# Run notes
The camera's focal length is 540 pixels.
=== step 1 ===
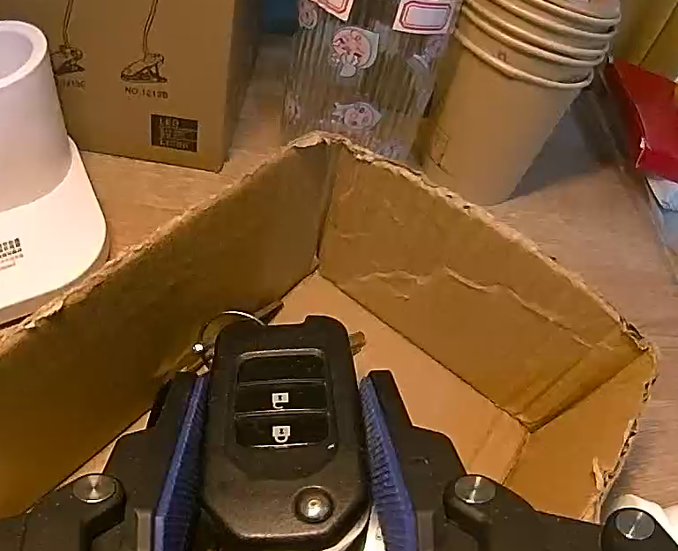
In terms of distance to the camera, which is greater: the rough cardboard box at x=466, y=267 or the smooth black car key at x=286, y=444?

the rough cardboard box

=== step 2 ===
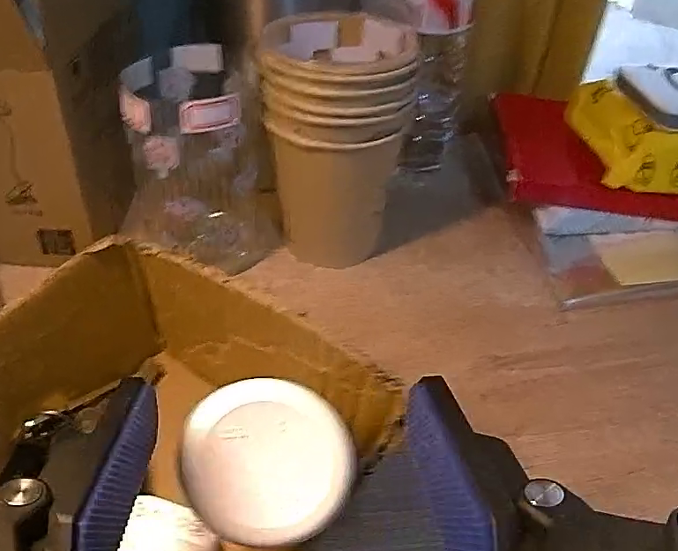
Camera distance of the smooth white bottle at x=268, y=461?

11.7 cm

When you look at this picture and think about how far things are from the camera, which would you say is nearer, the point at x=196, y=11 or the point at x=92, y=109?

the point at x=92, y=109

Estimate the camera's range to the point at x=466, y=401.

23.2 cm

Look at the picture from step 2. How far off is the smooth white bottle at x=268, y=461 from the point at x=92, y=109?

20.2 cm

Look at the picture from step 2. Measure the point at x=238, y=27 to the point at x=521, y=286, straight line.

20.4 cm

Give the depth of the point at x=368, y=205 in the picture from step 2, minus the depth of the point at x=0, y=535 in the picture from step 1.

19.4 cm

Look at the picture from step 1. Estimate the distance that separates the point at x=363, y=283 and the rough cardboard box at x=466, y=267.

4.4 cm

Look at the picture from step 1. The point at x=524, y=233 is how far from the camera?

25.9 cm

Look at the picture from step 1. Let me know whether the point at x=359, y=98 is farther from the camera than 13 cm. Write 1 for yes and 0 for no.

1

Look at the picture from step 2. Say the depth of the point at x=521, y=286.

28.3 cm

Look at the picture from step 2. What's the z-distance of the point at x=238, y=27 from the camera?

26.1 cm

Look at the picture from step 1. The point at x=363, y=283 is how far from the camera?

20.0 cm

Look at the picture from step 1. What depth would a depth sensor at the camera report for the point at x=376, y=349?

19.8 cm

